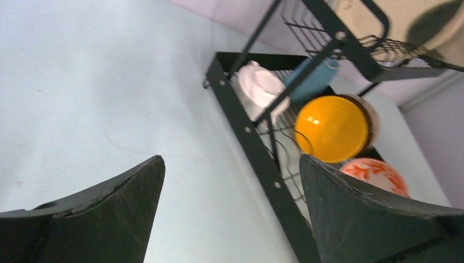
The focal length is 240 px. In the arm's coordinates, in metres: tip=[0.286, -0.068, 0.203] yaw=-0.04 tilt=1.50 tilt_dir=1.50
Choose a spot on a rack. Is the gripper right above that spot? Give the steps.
Rack: at (257, 148)
Going straight down, the gripper lands at: (163, 228)
Offset right in the image ≈ 0.109 m
Offset up in the image ≈ 0.112 m
Image right, in the arm's axes = (cos(yaw), sin(yaw)) = (cos(-0.04), sin(-0.04)) = (0.999, -0.040)
Image up, in the arm's axes = (-sin(yaw), cos(yaw)) = (0.040, 0.999)
Move = offset right * image right + offset up * image up = 0.109 * (0.999, -0.040) + 0.112 * (0.040, 0.999) = (0.113, 0.108) m
Goal = tip + move = (0.286, -0.068) + (0.113, 0.108) = (0.399, 0.040) m
Distance to move = sqrt(0.113^2 + 0.108^2) = 0.156 m
Lined up (within 0.02 m)? 0.156 >= 0.02, so no
